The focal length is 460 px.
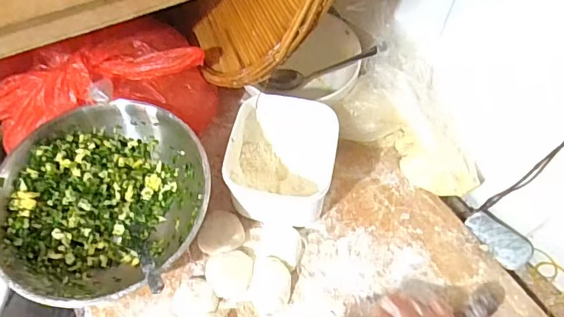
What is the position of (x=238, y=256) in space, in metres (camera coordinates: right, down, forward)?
(-0.046, 0.106, 0.493)

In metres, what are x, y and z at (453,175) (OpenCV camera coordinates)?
(0.194, 0.019, 0.519)

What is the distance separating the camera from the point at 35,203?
48.6 centimetres

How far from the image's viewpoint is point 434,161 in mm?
531

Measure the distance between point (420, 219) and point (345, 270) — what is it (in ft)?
0.361

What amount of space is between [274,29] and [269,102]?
109 mm

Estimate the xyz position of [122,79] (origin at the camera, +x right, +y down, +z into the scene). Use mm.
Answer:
(-180, -89, 519)

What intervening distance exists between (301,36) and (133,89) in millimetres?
224

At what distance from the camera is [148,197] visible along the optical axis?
1.774 feet

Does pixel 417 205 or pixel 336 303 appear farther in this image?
pixel 417 205

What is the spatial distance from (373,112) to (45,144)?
372 mm

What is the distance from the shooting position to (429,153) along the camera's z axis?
1.741 feet

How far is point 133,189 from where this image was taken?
0.540 m

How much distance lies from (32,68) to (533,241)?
596 mm

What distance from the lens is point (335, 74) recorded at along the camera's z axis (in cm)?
62.2

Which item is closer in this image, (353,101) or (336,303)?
(336,303)

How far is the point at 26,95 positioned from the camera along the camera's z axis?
1.695ft

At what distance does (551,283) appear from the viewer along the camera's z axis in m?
0.500

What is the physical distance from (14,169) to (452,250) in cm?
48.5

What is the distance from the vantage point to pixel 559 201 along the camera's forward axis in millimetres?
450
